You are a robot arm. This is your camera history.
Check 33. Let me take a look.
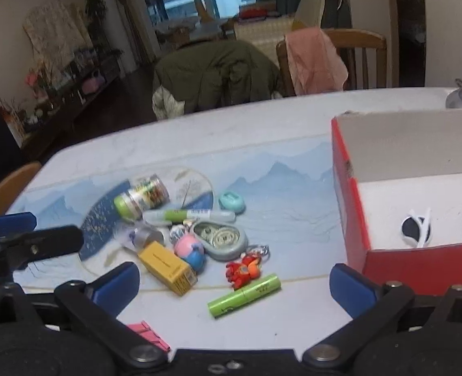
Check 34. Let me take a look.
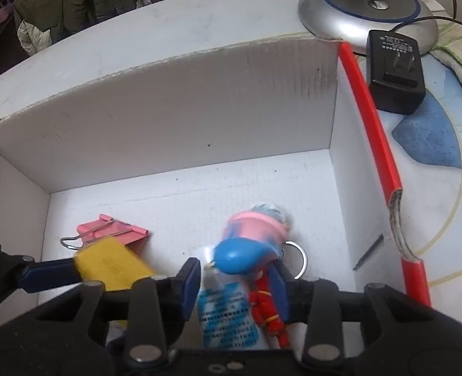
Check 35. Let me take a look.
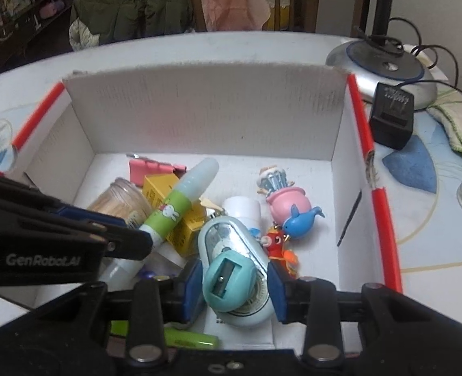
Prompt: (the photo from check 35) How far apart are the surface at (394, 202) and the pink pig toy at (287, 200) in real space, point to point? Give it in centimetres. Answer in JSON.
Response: {"estimate_cm": 11.8}

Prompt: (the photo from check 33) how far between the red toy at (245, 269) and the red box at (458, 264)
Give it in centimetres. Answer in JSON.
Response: {"estimate_cm": 22.1}

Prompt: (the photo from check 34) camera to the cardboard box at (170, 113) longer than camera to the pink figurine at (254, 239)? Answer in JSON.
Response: {"estimate": true}

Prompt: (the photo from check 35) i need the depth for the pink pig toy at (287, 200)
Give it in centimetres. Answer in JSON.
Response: {"estimate_cm": 24.2}

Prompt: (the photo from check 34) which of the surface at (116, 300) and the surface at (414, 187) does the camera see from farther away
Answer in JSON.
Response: {"estimate": "surface at (414, 187)"}

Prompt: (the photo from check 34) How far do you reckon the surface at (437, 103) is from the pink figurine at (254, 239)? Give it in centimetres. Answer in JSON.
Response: {"estimate_cm": 23.7}

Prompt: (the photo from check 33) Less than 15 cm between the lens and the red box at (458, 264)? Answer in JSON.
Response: {"estimate": false}

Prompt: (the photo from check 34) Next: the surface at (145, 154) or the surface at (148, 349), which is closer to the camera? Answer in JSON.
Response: {"estimate": "surface at (148, 349)"}

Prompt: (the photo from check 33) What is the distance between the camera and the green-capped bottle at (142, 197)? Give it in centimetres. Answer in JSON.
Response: {"estimate_cm": 44.4}

